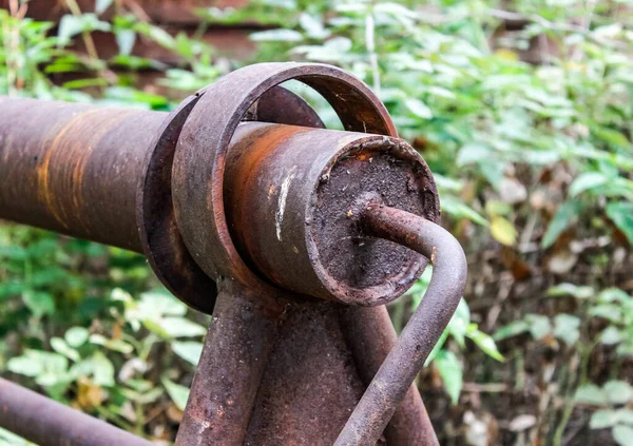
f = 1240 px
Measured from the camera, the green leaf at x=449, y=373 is 1246 millimetres away.
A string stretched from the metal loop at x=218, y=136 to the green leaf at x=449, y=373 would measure 561 millimetres.
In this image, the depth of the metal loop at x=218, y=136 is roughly 760 millimetres.
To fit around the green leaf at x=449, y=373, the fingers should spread 22 millimetres.
